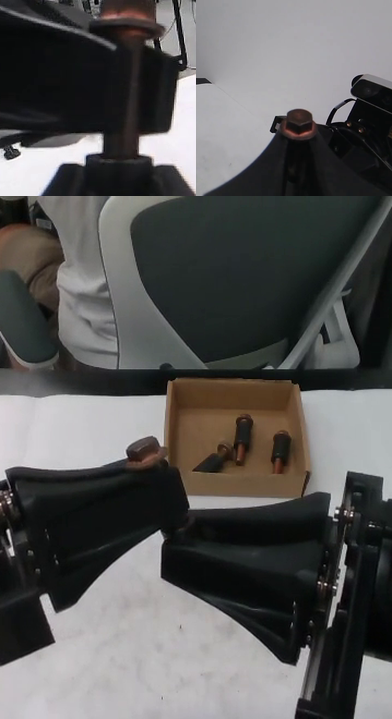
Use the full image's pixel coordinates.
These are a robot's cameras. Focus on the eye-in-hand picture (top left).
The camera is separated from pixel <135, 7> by 11.4 centimeters.
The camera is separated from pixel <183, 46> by 255.7 centimeters.
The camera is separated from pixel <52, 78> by 12.6 centimeters.
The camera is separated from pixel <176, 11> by 242.8 centimeters.
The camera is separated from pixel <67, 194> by 9.8 centimeters.
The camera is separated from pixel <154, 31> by 11.5 centimeters.
